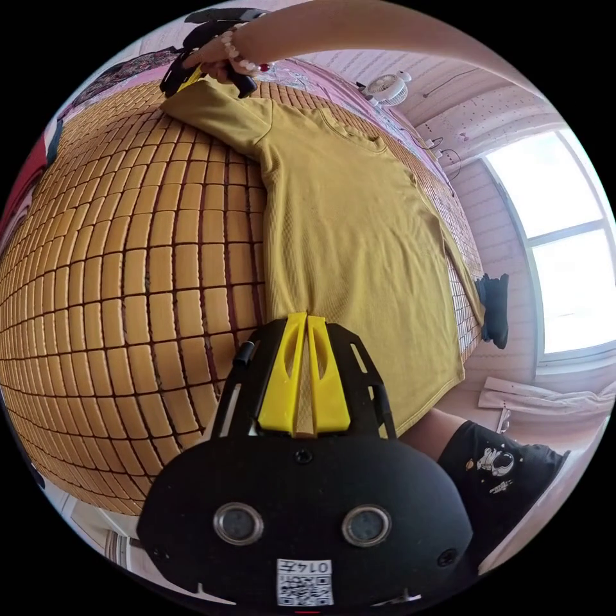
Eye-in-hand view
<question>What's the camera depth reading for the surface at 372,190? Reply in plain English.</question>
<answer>I'd say 11.5 in.</answer>
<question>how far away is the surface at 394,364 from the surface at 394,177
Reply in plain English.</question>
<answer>I get 17.6 in.</answer>
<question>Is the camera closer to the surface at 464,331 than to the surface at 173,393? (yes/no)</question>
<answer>no</answer>
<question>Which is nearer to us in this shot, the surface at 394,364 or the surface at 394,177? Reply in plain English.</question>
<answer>The nearer one is the surface at 394,364.</answer>
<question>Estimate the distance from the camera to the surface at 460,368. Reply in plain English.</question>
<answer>I'd say 14.8 in.</answer>
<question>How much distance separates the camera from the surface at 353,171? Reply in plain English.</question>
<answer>The camera is 10.8 in from the surface at 353,171.</answer>
